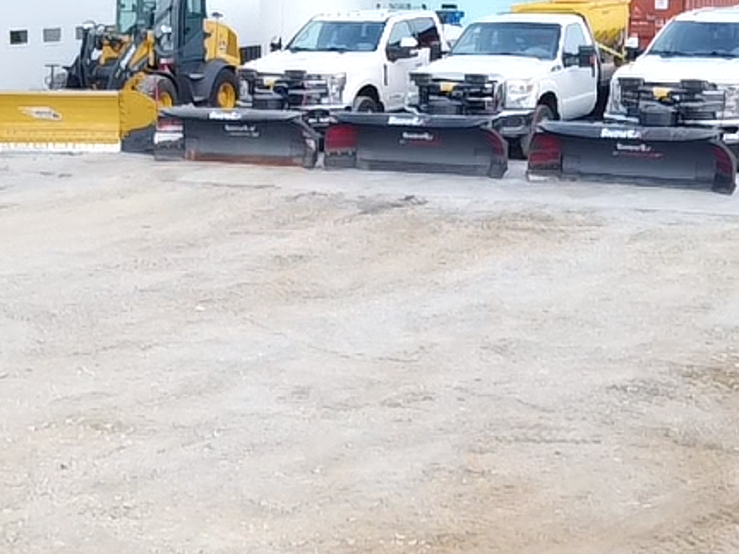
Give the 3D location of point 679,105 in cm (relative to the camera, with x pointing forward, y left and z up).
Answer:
(1742, -339, 187)

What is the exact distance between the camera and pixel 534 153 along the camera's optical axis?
1698 centimetres

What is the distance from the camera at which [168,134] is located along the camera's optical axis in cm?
1986

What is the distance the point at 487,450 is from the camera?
7.70 meters

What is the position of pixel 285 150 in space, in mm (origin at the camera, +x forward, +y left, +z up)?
(18436, 1007, 1497)

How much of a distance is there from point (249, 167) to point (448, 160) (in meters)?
2.49

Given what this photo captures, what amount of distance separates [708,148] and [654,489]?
30.8 ft

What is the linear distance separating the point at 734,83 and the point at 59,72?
33.8 feet

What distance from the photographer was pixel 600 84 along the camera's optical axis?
69.0ft

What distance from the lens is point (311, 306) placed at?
11.0 meters

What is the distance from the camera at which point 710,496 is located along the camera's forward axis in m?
7.04

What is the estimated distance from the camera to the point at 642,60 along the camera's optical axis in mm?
18426

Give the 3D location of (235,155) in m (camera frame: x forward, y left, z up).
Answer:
(18.88, 1.64, 1.48)

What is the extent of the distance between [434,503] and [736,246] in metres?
6.89

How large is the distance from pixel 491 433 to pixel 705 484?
3.98 ft

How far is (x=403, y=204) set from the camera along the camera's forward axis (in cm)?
1550

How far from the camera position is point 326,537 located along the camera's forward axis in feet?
21.4
